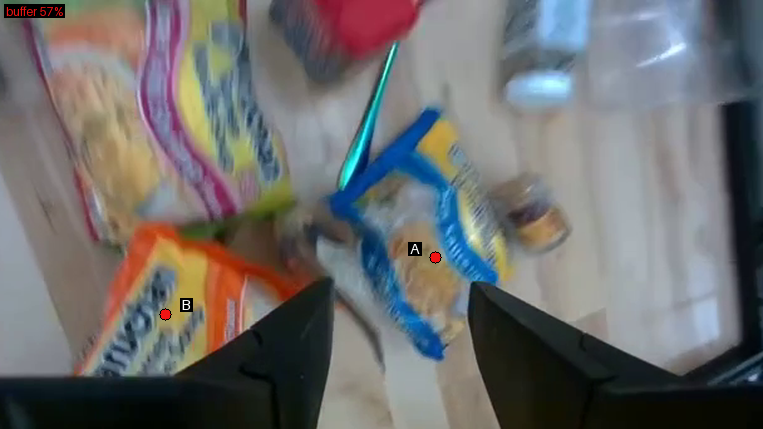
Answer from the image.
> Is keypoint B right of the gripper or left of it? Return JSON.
{"value": "left"}
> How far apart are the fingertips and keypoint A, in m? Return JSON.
{"value_m": 0.148}
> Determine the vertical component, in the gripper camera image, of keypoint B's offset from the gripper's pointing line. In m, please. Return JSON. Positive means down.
{"down_m": 0.061}
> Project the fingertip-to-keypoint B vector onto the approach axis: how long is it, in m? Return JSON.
{"value_m": 0.086}
